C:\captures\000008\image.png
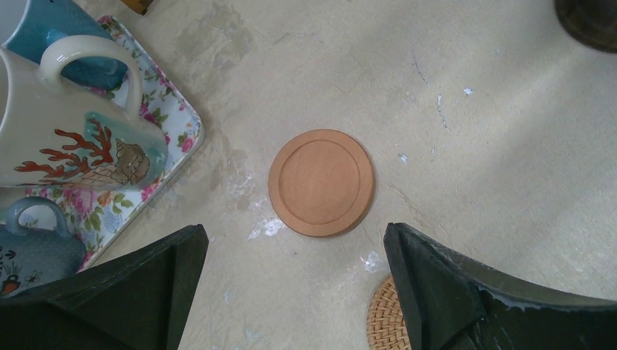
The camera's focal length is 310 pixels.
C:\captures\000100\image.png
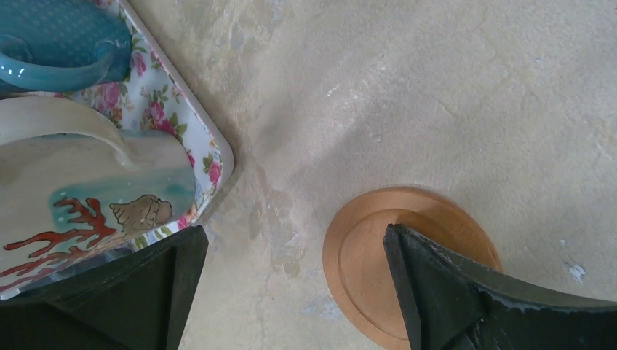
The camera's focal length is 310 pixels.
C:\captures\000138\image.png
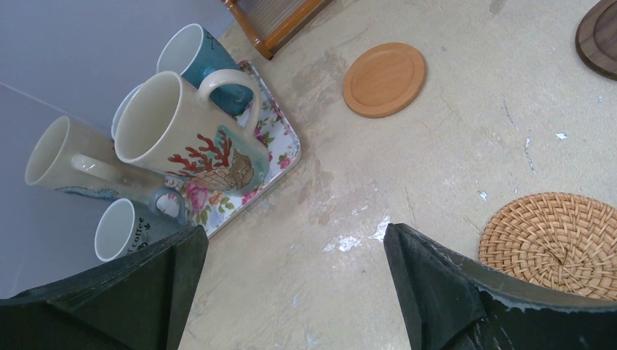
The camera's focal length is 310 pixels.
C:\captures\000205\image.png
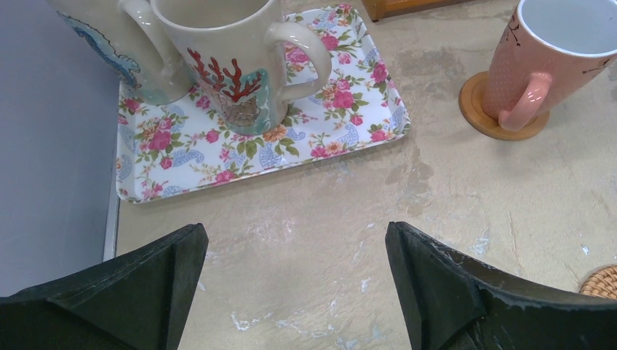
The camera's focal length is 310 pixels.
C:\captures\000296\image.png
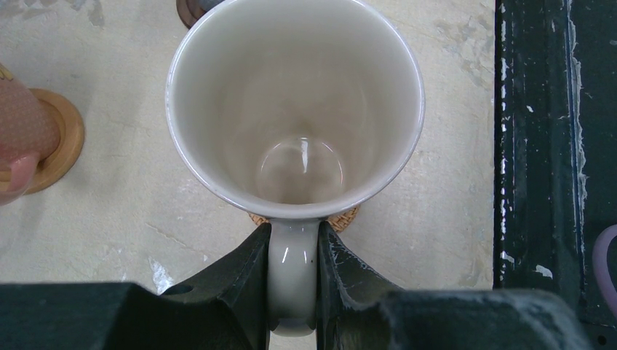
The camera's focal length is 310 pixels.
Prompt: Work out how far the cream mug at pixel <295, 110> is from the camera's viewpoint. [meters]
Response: 0.170 m, roughly.

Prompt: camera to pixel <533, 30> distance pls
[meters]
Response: 0.295 m or so.

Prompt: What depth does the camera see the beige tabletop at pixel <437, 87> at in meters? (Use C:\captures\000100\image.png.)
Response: Roughly 0.138 m.

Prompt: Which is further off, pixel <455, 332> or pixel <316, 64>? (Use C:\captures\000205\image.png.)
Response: My answer is pixel <316, 64>.

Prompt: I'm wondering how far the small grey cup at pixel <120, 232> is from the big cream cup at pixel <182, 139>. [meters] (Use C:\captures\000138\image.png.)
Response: About 0.159 m, straight-line.

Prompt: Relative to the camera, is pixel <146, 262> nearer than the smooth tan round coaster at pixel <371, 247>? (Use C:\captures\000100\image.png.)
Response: yes

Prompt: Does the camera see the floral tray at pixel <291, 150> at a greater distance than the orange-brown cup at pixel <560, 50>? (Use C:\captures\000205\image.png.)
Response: yes

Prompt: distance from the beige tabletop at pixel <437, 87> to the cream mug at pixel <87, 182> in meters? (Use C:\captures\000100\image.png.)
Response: Approximately 0.186 m.

